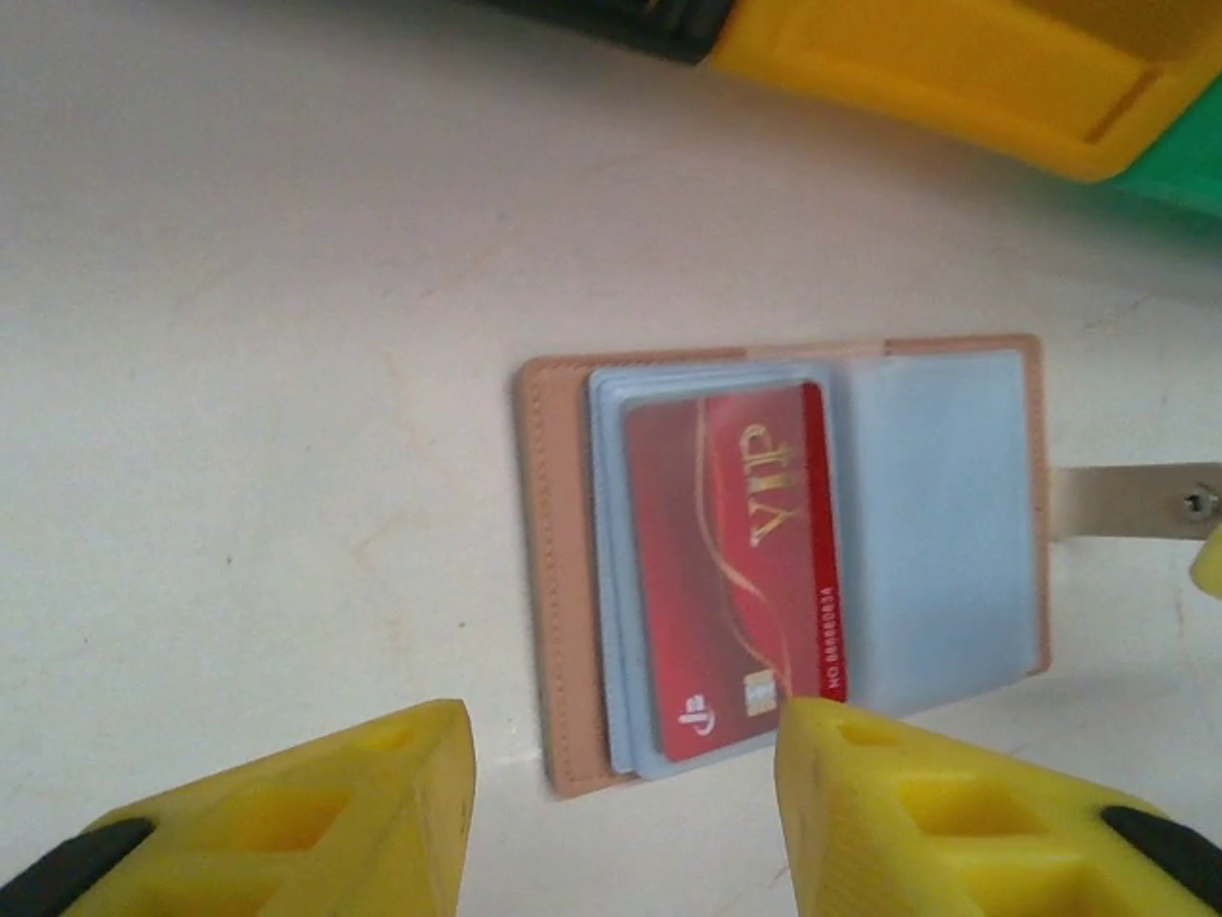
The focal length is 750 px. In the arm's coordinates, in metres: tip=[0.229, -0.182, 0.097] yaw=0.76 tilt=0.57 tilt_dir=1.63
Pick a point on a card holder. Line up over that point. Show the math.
Card holder: at (552, 575)
Spot straight below the gripper: (480, 604)
Error right in the image: about 0.015 m
Error up in the image: about 0.006 m
Image right, in the arm's axes = (cos(yaw), sin(yaw)) = (cos(0.76), sin(0.76)) = (0.725, 0.689)
Image up, in the arm's axes = (-sin(yaw), cos(yaw)) = (-0.689, 0.725)
Move = error right * image right + error up * image up = 0.015 * (0.725, 0.689) + 0.006 * (-0.689, 0.725) = (0.007, 0.015) m
New position = tip + move = (0.229, -0.182) + (0.007, 0.015) = (0.236, -0.167) m
Distance to move = sqrt(0.007^2 + 0.015^2) = 0.017 m
Already lined up (within 0.02 m)? 0.017 < 0.02, so yes
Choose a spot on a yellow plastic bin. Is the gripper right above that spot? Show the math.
Yellow plastic bin: at (955, 58)
Spot straight below the gripper: (480, 604)
Error right in the image: about 0.097 m
Error up in the image: about 0.121 m
Image right, in the arm's axes = (cos(yaw), sin(yaw)) = (cos(0.76), sin(0.76)) = (0.725, 0.689)
Image up, in the arm's axes = (-sin(yaw), cos(yaw)) = (-0.689, 0.725)
Move = error right * image right + error up * image up = 0.097 * (0.725, 0.689) + 0.121 * (-0.689, 0.725) = (-0.013, 0.155) m
New position = tip + move = (0.229, -0.182) + (-0.013, 0.155) = (0.216, -0.027) m
Distance to move = sqrt((-0.013)^2 + 0.155^2) = 0.156 m
Lined up (within 0.02 m)? 0.156 >= 0.02, so no
